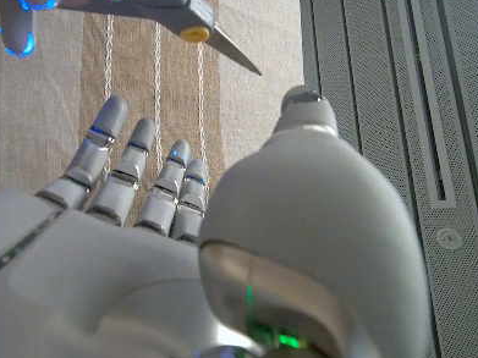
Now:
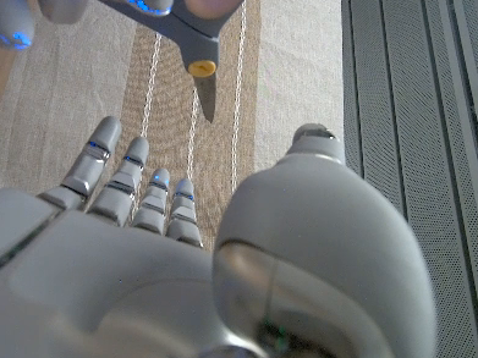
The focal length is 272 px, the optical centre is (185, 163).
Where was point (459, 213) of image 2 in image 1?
[406, 155]
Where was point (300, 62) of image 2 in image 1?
[259, 24]
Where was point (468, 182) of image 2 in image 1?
[414, 126]
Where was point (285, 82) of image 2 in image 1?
[246, 46]
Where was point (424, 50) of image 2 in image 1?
[376, 0]
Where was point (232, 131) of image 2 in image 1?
[198, 102]
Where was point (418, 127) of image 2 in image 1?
[372, 78]
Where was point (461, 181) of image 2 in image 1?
[408, 126]
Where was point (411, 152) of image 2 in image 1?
[366, 102]
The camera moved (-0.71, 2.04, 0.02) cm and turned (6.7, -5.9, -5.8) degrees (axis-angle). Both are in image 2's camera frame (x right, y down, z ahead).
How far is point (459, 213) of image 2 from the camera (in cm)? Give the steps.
In image 1: (406, 155)
Lens distortion: small
Without the rotation = (406, 155) rotated by (-6.7, 5.9, 5.8) degrees = (457, 214)
Disparity in x = 457 - 459 = -2 px, too small to triangulate
Depth ≈ 103.6 cm
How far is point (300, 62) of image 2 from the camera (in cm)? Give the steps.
In image 1: (259, 24)
Lens distortion: small, but non-square pixels can throw off triangulation
Depth ≈ 76.5 cm
